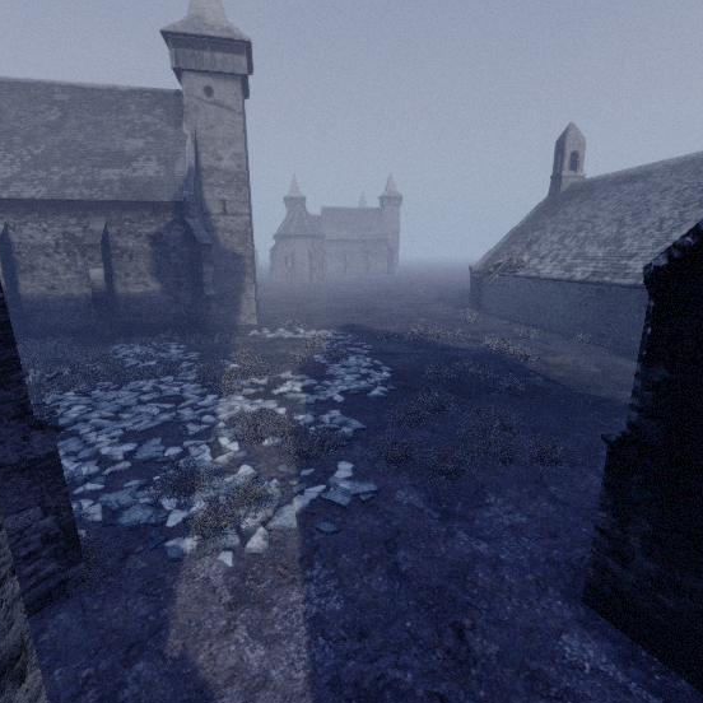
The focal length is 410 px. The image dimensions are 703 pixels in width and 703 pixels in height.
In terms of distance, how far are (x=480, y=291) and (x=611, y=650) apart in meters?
27.4

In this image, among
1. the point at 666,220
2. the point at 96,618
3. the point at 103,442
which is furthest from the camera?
the point at 666,220

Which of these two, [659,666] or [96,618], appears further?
[96,618]

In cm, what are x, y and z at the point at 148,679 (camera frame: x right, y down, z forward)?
(-207, 335, 432)

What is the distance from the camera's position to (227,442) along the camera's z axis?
9.44 metres

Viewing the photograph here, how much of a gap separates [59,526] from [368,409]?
291 inches

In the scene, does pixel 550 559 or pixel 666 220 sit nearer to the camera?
pixel 550 559

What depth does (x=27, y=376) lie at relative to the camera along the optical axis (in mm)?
13588

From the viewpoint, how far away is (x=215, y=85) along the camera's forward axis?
22.2m

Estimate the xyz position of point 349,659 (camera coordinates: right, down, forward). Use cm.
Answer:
(-1, 329, 443)

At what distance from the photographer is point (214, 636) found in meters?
4.76

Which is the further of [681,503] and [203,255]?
[203,255]

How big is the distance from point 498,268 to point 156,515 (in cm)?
2524

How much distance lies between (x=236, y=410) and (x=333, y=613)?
23.2ft

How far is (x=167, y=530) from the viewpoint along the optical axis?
6.60 metres

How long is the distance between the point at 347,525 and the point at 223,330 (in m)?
19.0

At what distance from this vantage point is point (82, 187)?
66.4 ft

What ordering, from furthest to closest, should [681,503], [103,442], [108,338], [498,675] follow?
[108,338]
[103,442]
[498,675]
[681,503]

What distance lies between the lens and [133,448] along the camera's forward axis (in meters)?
9.25

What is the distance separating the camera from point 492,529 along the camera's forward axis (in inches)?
251

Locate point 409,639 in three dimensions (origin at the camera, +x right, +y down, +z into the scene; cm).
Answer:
(66, 324, 461)

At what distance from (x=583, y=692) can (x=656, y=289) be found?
4.01 m

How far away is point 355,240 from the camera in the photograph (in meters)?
78.9
